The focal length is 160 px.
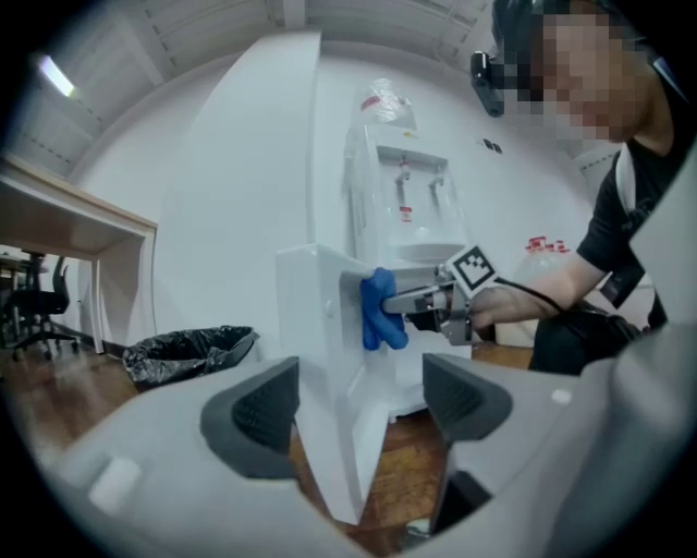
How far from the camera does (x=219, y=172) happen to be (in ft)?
1.206

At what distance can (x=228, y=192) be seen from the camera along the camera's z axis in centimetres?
36.9

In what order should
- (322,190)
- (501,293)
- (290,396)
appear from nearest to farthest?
(290,396)
(501,293)
(322,190)

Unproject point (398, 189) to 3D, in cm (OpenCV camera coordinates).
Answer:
(12.3, -24.4, 41.2)

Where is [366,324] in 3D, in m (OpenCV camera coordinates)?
(0.023, 0.082, 0.280)

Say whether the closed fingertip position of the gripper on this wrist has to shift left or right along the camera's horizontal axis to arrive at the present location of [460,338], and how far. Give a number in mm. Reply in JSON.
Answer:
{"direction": "right", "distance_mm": 165}

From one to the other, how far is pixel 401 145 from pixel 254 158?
0.434 meters

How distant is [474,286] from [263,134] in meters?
0.694

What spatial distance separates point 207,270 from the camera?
349 millimetres

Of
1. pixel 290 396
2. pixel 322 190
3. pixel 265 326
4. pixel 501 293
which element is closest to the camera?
pixel 290 396

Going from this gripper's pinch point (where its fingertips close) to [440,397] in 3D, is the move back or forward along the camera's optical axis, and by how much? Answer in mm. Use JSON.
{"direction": "back", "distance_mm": 41}

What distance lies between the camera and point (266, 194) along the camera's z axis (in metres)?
0.382

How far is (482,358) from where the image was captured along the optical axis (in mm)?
527

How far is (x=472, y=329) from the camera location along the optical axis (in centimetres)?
22.6

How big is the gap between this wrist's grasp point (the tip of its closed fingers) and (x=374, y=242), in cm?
31.1

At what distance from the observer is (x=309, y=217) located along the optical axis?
0.622m

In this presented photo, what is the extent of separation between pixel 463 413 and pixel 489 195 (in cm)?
117.3

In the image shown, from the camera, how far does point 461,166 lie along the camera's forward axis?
74.4cm

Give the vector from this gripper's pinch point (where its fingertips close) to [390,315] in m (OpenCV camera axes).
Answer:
(0.056, 0.012, 0.165)

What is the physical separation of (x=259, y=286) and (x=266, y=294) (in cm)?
2.7

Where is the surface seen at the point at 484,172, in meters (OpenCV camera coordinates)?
(0.823, -0.661, 0.765)

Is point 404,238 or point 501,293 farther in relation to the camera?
point 404,238

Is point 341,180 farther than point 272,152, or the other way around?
point 341,180

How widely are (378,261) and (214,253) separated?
42.4 cm

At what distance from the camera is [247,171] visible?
1.243 ft

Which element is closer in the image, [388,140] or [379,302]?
[379,302]

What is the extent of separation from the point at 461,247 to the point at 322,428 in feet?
1.450
